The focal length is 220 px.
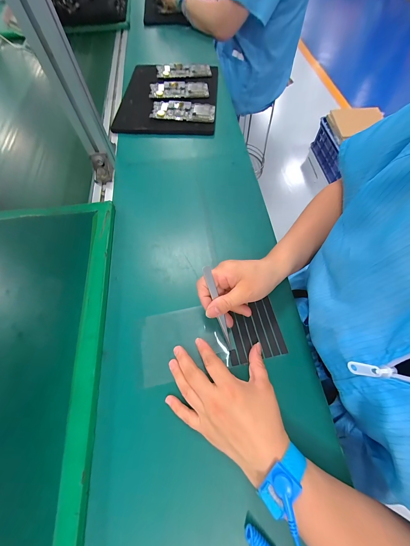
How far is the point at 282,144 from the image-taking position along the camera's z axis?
160.1 centimetres

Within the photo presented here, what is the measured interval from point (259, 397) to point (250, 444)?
45mm

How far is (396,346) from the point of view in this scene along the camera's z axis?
169 millimetres

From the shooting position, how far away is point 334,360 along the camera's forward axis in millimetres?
230

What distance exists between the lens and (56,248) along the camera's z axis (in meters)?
0.744

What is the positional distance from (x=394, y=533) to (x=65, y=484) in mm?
318

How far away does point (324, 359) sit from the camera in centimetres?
24.8

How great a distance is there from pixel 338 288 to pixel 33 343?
879 mm

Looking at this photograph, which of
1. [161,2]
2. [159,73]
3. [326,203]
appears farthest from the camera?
[161,2]

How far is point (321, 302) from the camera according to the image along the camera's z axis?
26.3 cm

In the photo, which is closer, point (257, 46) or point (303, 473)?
point (303, 473)

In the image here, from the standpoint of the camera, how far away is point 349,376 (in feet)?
0.674

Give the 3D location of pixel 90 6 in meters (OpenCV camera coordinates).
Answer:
(-0.363, -0.850, 0.696)

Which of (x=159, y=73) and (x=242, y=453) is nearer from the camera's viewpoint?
(x=242, y=453)

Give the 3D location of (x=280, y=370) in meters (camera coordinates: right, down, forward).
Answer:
(0.104, 0.134, 0.300)

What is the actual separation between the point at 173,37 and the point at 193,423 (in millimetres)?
1099

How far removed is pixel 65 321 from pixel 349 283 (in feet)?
2.924

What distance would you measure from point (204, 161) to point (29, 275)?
67.6 cm

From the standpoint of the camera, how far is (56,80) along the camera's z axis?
329 millimetres

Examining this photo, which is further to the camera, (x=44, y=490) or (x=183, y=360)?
(x=44, y=490)

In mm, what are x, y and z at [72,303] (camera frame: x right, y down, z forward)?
(-500, 115, 825)

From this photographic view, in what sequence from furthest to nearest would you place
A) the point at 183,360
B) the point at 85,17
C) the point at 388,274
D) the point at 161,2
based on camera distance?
1. the point at 161,2
2. the point at 85,17
3. the point at 183,360
4. the point at 388,274

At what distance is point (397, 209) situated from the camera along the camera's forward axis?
0.207m
